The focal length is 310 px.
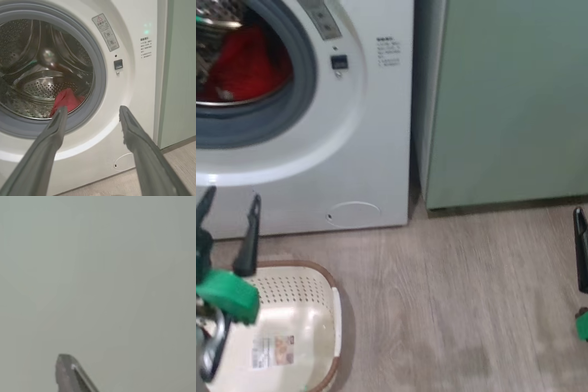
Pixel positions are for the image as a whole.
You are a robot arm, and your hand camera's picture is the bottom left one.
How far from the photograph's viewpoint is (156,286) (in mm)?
423

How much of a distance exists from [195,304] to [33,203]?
24.5 centimetres

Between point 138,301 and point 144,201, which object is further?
point 138,301

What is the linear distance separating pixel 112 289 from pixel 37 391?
0.597 ft

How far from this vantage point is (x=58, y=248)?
36.6 centimetres

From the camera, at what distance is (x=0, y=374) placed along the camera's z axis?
0.411m

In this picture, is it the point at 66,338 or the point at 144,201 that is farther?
the point at 66,338

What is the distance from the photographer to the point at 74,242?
1.212ft

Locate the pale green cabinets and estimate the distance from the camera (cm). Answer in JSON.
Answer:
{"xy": [90, 248], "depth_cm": 37.8}

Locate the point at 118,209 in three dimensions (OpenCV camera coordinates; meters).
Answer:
(0.021, -0.093, 0.371)

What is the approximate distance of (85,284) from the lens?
39.4cm

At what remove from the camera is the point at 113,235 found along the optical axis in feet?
1.250

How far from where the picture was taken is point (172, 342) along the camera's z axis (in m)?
0.464

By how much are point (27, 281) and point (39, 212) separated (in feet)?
0.273

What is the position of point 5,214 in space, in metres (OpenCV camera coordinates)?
(-0.099, -0.090, 0.333)

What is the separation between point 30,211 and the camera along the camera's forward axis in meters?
0.340

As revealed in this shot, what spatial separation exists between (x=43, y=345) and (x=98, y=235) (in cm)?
15.9

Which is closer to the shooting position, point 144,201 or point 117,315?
point 144,201
